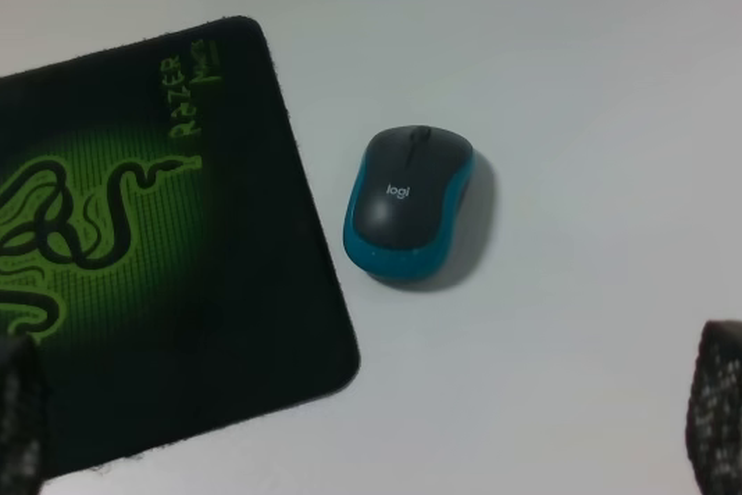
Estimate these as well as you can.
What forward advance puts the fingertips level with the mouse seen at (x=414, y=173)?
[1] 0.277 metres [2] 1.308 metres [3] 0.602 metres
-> 1
